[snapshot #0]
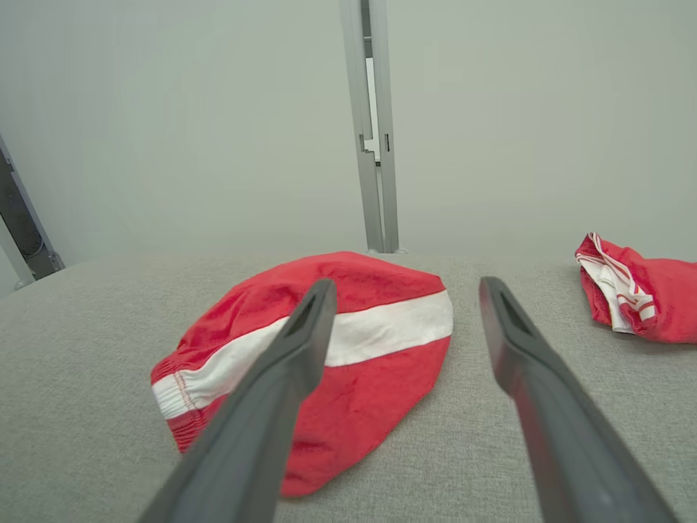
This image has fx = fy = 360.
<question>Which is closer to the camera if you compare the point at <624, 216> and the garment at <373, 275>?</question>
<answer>garment at <373, 275></answer>
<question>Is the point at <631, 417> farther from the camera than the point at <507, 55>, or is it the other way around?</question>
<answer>point at <507, 55></answer>
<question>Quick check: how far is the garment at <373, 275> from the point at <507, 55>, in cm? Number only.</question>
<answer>57.3</answer>
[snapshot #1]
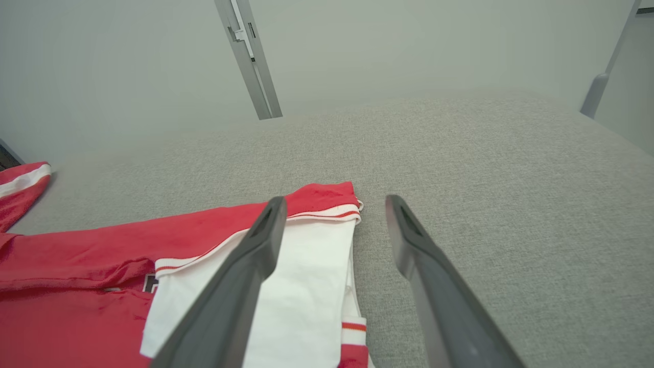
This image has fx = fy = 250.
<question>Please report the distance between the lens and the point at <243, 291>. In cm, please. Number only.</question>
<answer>6.8</answer>
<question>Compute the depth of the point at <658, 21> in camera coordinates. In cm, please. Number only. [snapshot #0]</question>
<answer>52.1</answer>
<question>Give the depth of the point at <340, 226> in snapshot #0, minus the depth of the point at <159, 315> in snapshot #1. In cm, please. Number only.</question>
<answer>70.0</answer>
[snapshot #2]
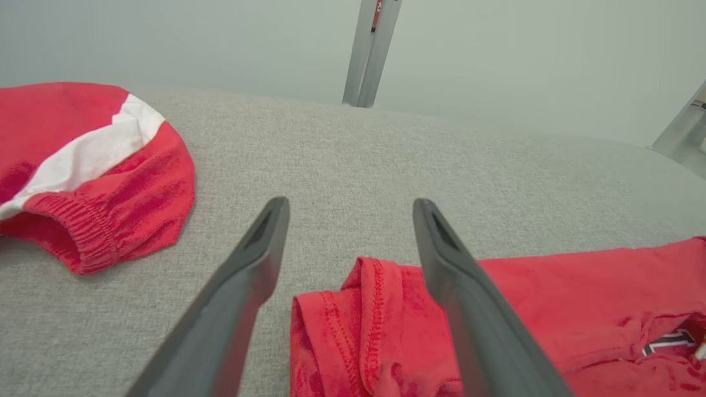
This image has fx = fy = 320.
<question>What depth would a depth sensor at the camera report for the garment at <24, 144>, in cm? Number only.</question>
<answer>17.8</answer>
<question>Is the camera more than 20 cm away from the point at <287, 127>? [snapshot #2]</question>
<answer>yes</answer>
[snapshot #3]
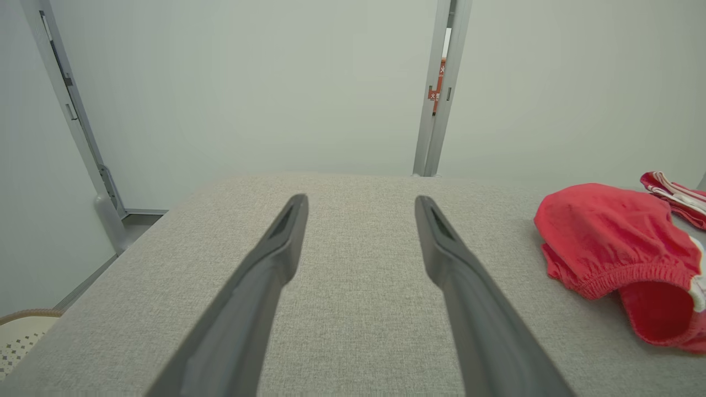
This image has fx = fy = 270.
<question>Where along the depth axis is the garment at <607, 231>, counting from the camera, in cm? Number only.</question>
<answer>24.4</answer>
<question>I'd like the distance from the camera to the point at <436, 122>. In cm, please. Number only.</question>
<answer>77.3</answer>
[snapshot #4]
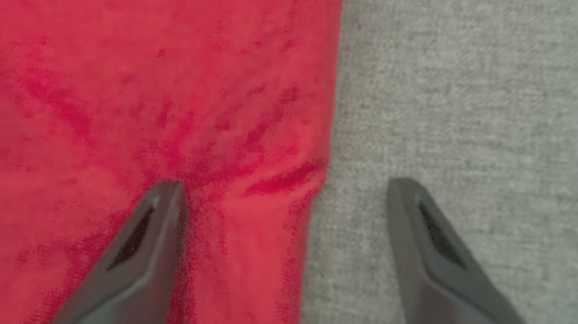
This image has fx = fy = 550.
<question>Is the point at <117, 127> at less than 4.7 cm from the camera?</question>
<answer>no</answer>
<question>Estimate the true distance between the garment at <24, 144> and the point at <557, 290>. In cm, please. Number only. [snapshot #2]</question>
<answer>35.9</answer>
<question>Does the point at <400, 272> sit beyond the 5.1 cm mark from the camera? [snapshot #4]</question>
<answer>yes</answer>
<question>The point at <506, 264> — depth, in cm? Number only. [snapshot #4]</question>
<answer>9.6</answer>
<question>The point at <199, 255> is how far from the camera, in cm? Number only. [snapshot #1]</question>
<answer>21.3</answer>
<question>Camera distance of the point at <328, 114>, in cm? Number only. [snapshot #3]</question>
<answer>75.7</answer>
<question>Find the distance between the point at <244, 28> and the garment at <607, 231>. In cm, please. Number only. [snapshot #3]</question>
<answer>78.5</answer>
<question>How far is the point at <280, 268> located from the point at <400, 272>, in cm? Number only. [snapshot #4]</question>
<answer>2.0</answer>
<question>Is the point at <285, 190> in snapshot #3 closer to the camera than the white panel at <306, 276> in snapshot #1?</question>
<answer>no</answer>
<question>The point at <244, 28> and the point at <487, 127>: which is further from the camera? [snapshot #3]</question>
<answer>point at <487, 127></answer>
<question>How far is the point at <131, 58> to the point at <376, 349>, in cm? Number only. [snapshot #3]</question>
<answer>89.4</answer>
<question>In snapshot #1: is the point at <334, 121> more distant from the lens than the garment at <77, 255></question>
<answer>yes</answer>
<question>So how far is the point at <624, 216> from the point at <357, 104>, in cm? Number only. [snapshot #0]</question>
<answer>59.6</answer>
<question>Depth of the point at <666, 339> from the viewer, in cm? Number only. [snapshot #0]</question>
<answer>25.7</answer>
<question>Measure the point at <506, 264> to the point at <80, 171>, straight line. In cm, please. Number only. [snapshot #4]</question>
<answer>7.9</answer>
